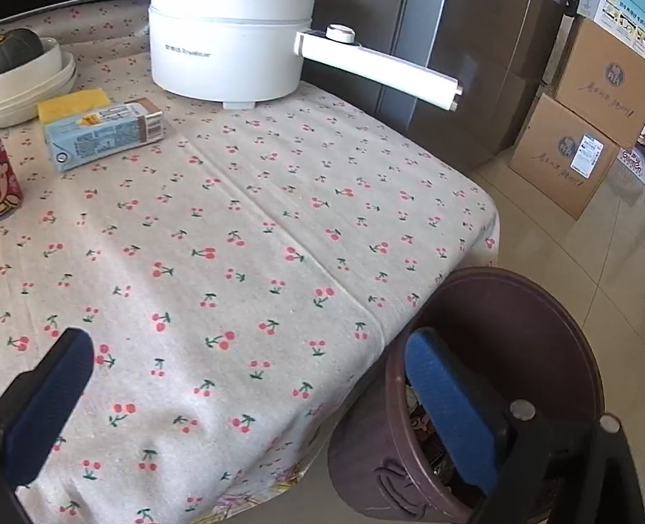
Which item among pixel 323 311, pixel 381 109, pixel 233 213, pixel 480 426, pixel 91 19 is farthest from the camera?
pixel 381 109

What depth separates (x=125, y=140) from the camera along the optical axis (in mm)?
312

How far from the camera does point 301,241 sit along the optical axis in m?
0.29

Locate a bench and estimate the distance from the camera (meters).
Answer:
(204, 223), 0.284 meters

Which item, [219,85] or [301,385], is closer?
[301,385]

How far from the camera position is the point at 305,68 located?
0.65 meters

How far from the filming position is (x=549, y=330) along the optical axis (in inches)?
14.36

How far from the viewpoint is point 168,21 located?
0.34 meters

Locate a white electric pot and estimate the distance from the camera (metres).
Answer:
(232, 29), 0.346 metres

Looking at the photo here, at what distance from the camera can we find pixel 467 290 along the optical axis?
0.37 meters

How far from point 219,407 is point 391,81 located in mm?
383

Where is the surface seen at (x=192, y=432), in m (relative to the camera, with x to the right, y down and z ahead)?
(-0.066, 0.095, 0.180)

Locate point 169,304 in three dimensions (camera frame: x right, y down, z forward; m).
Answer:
(-0.099, 0.029, 0.227)

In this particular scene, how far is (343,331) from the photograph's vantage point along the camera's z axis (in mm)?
243

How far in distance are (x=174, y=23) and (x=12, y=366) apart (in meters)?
0.39

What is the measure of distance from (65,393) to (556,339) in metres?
0.44

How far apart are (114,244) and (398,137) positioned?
1.194ft

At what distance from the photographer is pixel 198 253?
0.862 feet

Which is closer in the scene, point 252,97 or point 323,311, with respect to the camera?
point 323,311

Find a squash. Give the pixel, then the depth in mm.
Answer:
[14,48], 276 mm
